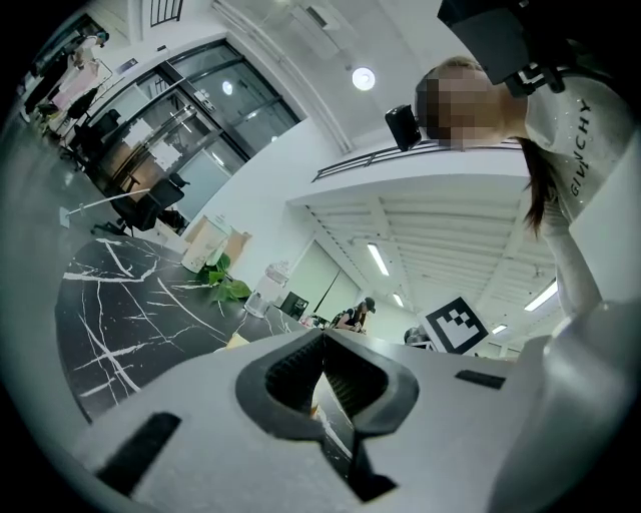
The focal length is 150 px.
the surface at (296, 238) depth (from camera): 3.23 m.
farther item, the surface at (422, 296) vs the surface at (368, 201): The surface at (422, 296).
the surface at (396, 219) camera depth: 2.06 m.
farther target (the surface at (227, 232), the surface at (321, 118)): The surface at (321, 118).
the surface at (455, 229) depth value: 1.54 m.
